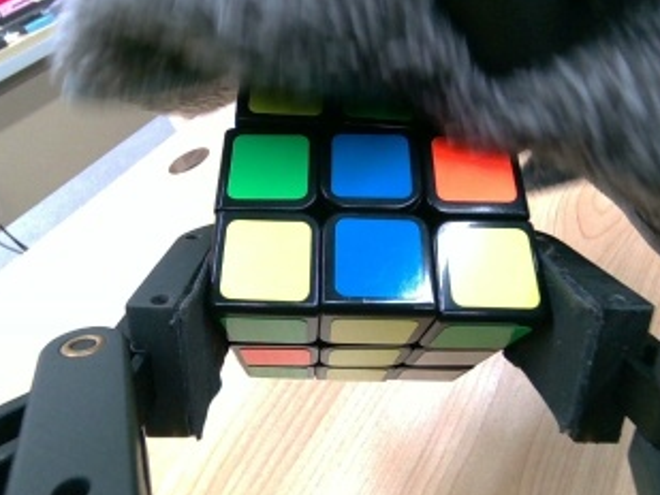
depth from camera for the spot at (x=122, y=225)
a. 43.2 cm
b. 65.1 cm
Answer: a
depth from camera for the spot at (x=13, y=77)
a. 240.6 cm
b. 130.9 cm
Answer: b
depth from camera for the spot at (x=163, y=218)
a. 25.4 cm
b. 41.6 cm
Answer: b
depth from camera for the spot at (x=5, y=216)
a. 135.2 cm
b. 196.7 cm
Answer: a
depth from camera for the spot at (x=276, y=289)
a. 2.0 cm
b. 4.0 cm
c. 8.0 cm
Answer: c
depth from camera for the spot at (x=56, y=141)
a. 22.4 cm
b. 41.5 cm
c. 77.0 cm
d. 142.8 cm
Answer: d
